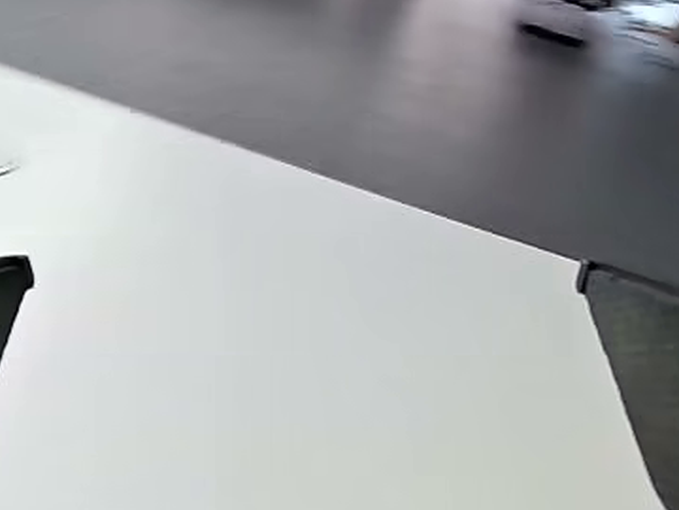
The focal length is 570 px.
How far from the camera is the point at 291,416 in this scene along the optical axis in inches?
10.82

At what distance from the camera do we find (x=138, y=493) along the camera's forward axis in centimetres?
22.2

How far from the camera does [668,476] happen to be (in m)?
0.08

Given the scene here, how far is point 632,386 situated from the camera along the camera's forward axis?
8.8cm

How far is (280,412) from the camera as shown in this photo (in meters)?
0.27

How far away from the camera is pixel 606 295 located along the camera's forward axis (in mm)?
96

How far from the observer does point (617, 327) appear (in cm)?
9.3

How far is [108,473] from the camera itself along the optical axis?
0.738 ft
